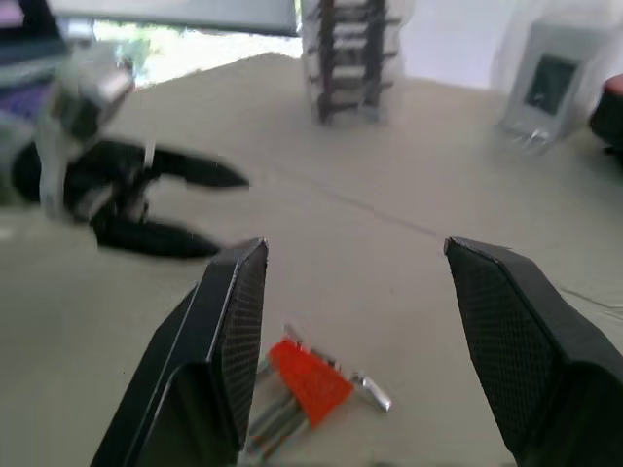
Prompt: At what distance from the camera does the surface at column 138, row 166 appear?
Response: Close to 10.2 in.

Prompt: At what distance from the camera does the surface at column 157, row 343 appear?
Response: Close to 2.5 in.

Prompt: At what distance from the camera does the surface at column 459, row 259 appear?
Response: Close to 3.7 in.

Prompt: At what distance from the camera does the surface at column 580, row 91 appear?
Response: Close to 16.4 in.

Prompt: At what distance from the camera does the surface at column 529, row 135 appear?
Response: Close to 17.7 in.

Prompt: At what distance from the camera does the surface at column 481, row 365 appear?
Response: Close to 3.2 in.

